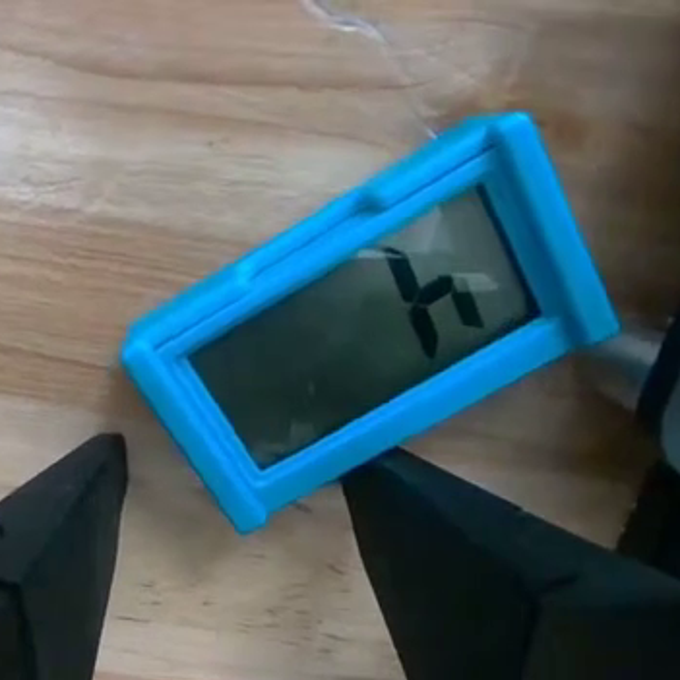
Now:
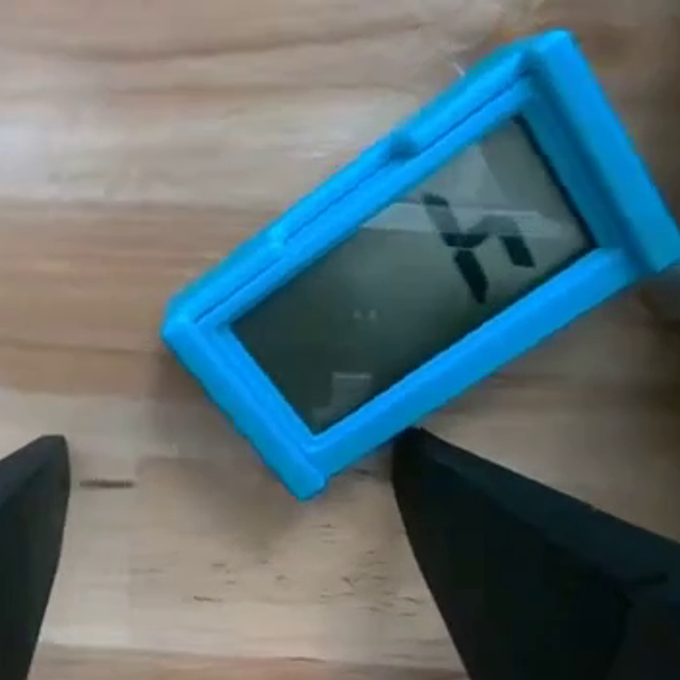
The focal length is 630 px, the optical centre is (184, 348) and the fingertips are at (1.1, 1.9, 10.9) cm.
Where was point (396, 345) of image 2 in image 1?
[347, 390]
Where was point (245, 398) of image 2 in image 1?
[197, 428]
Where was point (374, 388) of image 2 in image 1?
[323, 429]
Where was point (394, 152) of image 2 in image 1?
[363, 206]
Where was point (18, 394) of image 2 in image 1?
out of view
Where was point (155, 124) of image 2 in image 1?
[137, 142]
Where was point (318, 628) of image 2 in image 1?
[238, 657]
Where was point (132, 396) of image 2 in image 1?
[80, 408]
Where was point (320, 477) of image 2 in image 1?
[262, 512]
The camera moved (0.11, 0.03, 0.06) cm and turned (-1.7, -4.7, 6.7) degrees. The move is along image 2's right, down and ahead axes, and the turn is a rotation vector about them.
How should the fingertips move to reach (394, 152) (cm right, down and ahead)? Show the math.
Same point in image 1: (363, 206)
Lens distortion: small
Without the rotation = (363, 206) rotated by (1.7, 4.7, -6.7) degrees = (402, 158)
Shift in x = 402 - 394 = 8 px, too small to triangulate
Depth ≈ 8.3 cm
Right of the camera = (x - centre x) · depth / focal length = (394 - 184) · 8.3 / 630 = 2.8 cm
Down from the camera = (y - centre y) · depth / focal length = (152 - 348) · 8.3 / 630 = -2.6 cm
Offset = (right, down, depth) - fingertips = (2.8, -2.6, 8.3) - (1.1, 1.9, 10.9) = (1.7, -4.5, -2.6) cm
Would the fingertips close on that exact spot? no
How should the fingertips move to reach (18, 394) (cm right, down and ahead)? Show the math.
Same point in image 1: out of view, so can't triangulate
Depth ≈ 10.5 cm
Right of the camera = (x - centre x) · depth / focal length = (18 - 184) · 10.5 / 630 = -2.8 cm
Down from the camera = (y - centre y) · depth / focal length = (394 - 348) · 10.5 / 630 = 0.8 cm
Offset = (right, down, depth) - fingertips = (-2.8, 0.8, 10.5) - (1.1, 1.9, 10.9) = (-3.9, -1.1, -0.4) cm
Would the fingertips close on that exact spot? maybe
